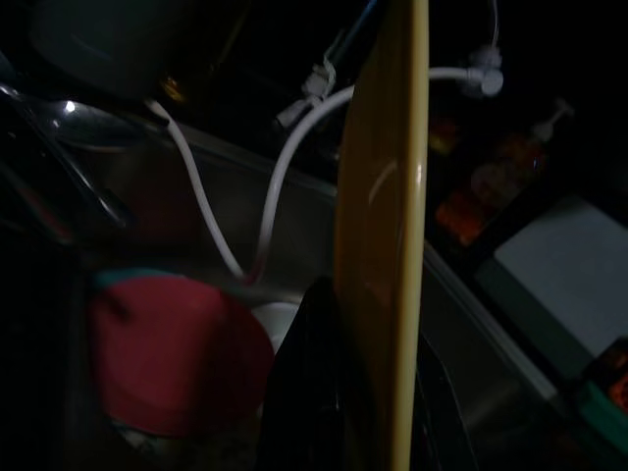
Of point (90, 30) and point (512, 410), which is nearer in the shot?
point (90, 30)

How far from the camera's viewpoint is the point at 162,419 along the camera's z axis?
36.3cm

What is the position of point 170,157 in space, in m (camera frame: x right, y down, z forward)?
(-0.161, -0.080, 0.429)

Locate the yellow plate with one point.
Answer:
(389, 245)

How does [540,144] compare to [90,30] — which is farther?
[540,144]

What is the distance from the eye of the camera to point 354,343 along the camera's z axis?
2.91 inches

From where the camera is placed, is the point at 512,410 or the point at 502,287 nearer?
the point at 512,410

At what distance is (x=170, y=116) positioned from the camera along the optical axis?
1.394ft

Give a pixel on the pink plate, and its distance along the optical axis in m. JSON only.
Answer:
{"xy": [177, 352], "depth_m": 0.428}

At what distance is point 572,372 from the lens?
51.7 cm

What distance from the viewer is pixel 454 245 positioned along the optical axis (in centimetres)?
70.9

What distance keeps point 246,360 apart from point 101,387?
0.516ft

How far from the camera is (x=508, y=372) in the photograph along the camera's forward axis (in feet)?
1.70

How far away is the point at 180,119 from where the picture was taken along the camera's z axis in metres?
0.44

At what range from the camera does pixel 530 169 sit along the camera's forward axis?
2.173 ft

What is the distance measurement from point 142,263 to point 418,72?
47.4 centimetres

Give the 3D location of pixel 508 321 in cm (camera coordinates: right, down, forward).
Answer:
(27.4, 13.1, 57.7)

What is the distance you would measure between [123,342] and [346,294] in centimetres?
39.2

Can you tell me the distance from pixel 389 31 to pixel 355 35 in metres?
0.48
